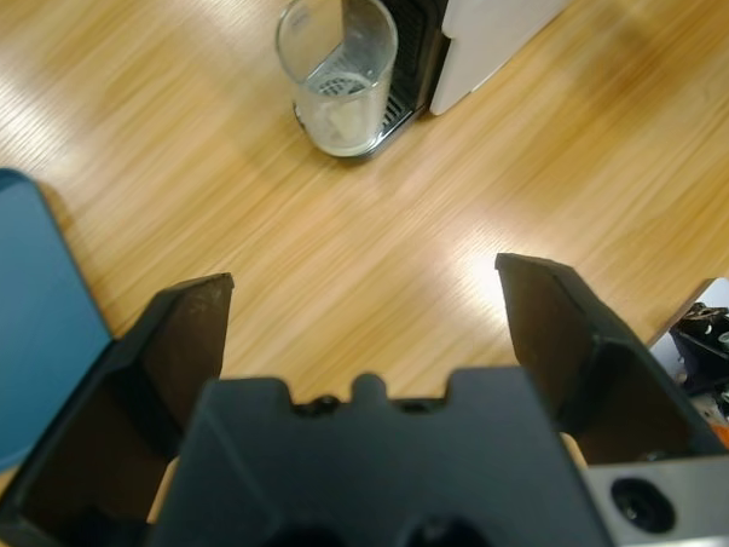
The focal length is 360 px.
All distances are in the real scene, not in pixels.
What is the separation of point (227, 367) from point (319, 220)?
5.85 inches

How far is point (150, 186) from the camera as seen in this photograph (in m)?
0.32

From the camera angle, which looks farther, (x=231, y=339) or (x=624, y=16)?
(x=624, y=16)

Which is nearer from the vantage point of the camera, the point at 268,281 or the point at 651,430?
the point at 651,430

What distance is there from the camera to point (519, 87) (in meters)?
0.34

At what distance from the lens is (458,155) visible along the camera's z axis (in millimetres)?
326

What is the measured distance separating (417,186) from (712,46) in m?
0.32

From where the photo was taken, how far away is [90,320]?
0.30 meters

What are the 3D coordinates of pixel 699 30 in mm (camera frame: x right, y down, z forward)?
(323, -234, 346)

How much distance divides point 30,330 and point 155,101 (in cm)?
22.6

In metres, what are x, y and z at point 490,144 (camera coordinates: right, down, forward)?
(0.112, -0.114, 0.328)

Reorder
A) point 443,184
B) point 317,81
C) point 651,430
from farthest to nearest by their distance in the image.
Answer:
point 443,184 → point 317,81 → point 651,430

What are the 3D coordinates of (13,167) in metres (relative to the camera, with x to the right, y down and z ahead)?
(-0.311, -0.094, 0.318)

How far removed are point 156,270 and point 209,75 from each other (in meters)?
0.18

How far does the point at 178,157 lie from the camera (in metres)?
0.32

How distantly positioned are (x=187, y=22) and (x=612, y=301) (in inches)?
17.80

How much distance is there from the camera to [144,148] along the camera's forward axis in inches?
12.71

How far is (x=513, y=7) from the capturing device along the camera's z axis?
249 millimetres

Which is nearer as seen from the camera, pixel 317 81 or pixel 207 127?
pixel 317 81

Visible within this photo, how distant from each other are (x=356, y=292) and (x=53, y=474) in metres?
0.26

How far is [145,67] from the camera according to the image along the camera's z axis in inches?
13.07

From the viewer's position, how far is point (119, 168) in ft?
1.05

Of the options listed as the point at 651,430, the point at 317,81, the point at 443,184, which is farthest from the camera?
the point at 443,184
